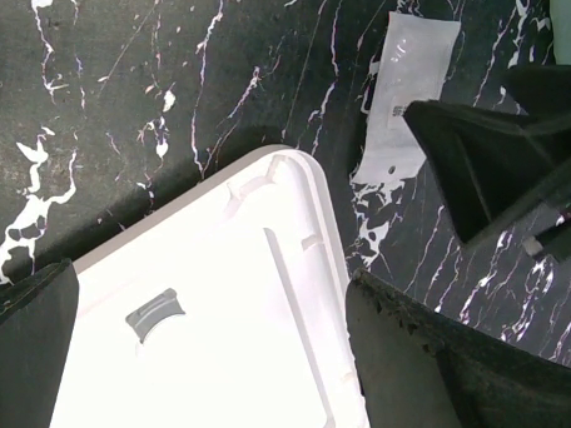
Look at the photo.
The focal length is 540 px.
**Panning a tight window horizontally from the white packet near <418, 43> toward the white lid: is that a pan to the right or left?**
left

**Picture this frame reflected across its horizontal center line. On which side of the white lid, right or left, does the white packet near <418, 43> land?**
right

**If y grows downward from the top of the photo, does the white packet near <418, 43> have a bigger y than the white lid?**
no

**If a gradient fades the image to black at its top edge, which of the white packet near <418, 43> or the white lid would be dimmed more?**
the white packet

